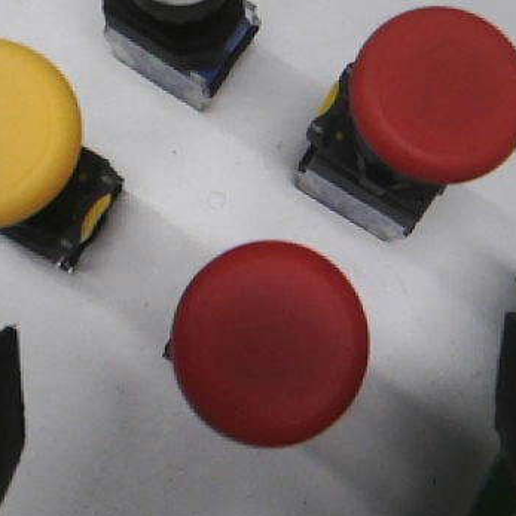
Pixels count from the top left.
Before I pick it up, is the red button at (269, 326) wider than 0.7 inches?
Yep.

